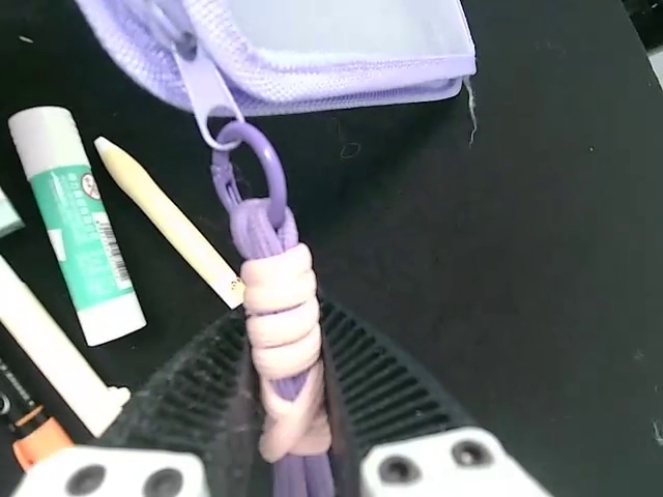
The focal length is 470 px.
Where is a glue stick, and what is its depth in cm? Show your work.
Position in the image: (45, 134)
Opposite edges: (35, 108), (118, 336)
Size in pixels = sqrt((118 - 35)**2 + (336 - 108)**2) = 243 px
Real size ~ 8.4 cm
Depth = focal length * real size / size in pixels = 470 * 8.4 / 243 = 16.2 cm
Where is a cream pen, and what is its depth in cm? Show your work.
Position in the image: (127, 173)
Opposite edges: (159, 229), (180, 211)
Size in pixels = sqrt((180 - 159)**2 + (229 - 211)**2) = 28 px
Real size ~ 1.1 cm
Depth = focal length * real size / size in pixels = 470 * 1.1 / 28 = 18.5 cm
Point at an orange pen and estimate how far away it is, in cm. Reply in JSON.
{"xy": [39, 435], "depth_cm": 16.0}
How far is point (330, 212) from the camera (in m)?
0.217
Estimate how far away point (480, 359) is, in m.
0.245
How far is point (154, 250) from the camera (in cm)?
18.3
